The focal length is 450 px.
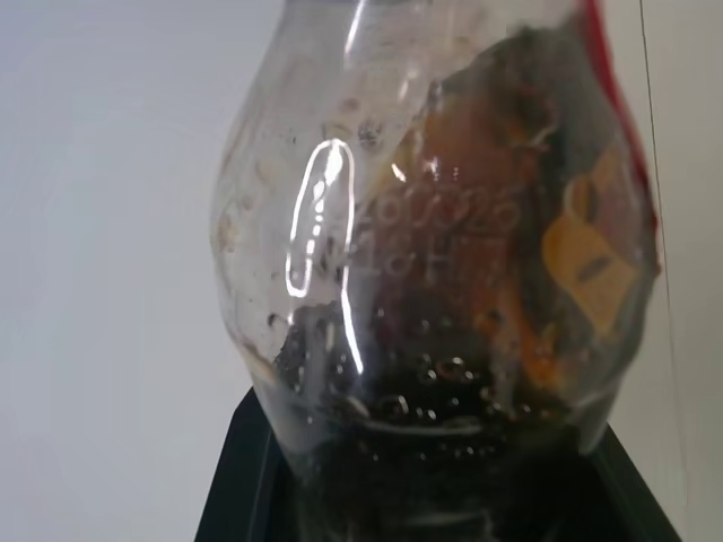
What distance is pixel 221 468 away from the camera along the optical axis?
64 millimetres

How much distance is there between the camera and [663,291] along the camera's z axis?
0.207m

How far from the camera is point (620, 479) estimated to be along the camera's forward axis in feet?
0.213

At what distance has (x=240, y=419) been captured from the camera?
0.068 meters

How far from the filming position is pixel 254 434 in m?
0.065

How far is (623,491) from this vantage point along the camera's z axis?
0.206 feet
